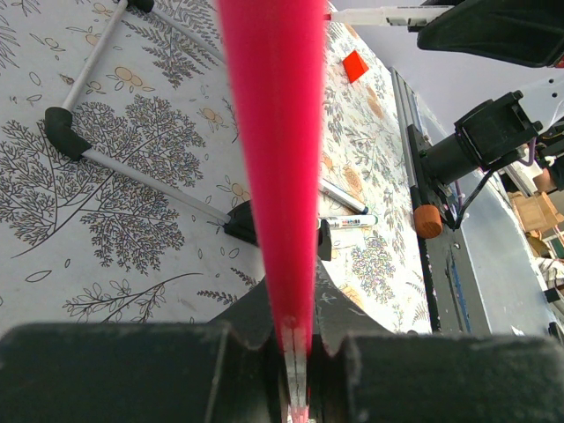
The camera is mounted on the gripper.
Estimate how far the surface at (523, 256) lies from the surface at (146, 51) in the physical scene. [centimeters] Looks like 86.0 centimeters.
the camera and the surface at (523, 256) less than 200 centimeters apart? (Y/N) Y.
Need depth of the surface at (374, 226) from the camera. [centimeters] 36.5 centimeters.
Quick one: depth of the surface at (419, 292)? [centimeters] Close to 36.6 centimeters.
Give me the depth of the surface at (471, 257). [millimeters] 531 millimeters or so.
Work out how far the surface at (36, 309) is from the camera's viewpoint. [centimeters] Approximately 14.1 centimeters.
